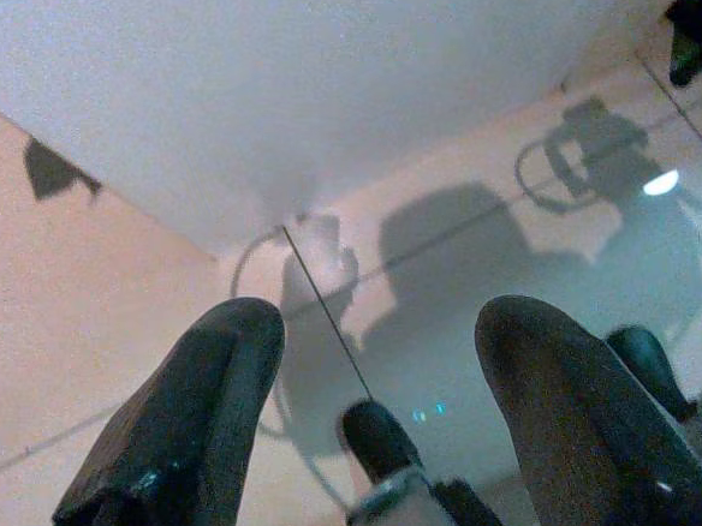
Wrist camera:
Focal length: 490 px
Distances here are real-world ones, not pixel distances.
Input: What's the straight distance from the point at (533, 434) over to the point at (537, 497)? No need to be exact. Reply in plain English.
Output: The straight-line distance between the point at (533, 434) and the point at (537, 497) is 1 cm.
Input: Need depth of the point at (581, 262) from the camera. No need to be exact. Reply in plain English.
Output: The point at (581, 262) has a depth from the camera of 64 cm.
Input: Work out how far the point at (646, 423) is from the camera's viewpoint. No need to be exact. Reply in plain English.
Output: The picture puts the point at (646, 423) at a depth of 6 cm.
